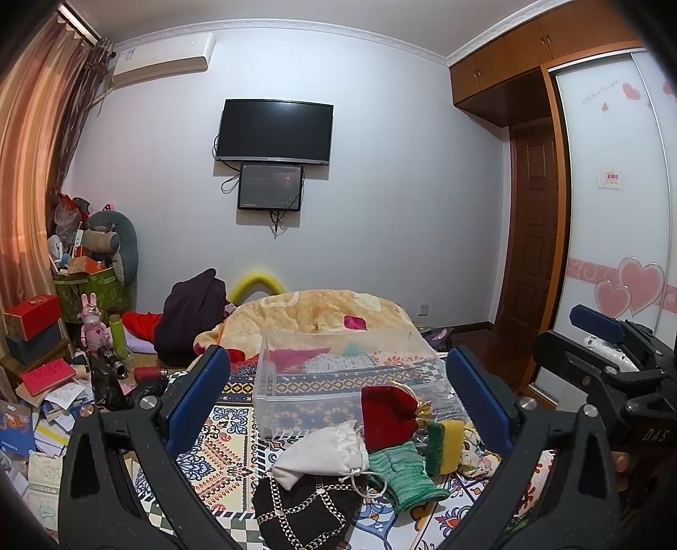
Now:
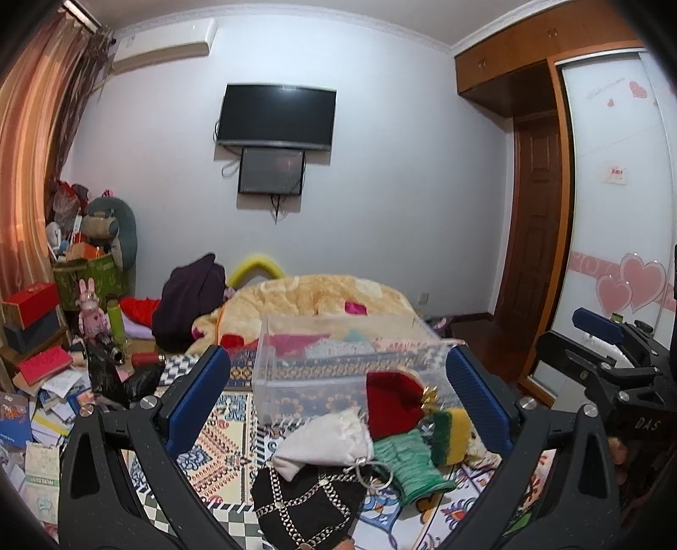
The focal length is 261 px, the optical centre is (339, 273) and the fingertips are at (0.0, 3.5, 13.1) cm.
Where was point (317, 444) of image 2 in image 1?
[315, 456]
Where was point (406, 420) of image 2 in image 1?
[401, 432]
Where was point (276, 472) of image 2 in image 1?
[275, 482]
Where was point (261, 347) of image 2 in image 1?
[261, 362]
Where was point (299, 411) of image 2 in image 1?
[298, 425]
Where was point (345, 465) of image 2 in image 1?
[340, 475]
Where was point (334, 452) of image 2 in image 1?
[331, 463]
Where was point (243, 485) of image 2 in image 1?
[244, 494]
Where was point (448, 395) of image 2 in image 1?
[443, 407]
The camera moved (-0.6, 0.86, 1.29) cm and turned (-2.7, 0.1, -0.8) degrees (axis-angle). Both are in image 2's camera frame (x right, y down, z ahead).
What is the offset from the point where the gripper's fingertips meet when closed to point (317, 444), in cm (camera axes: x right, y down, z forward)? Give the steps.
Match in image 1: (315, 456)
Lens distortion: too large to triangulate
Depth ≈ 19.4 cm
Right of the camera ≈ -1.9 cm
Down from the camera ≈ 15.2 cm
From the fingertips = (right, down, depth) − fingertips = (-1.9, 15.2, 19.4) − (0.0, 3.5, 13.1) = (-1.9, 11.7, 6.3) cm
Between the fingers? no
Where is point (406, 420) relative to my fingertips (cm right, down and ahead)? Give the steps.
Match in image 1: (401, 432)
Lens distortion: too large to triangulate
Depth ≈ 24.6 cm
Right of the camera ≈ 7.4 cm
Down from the camera ≈ 16.2 cm
From the fingertips = (right, down, depth) − fingertips = (7.4, 16.2, 24.6) − (0.0, 3.5, 13.1) = (7.4, 12.7, 11.5) cm
Between the fingers? no
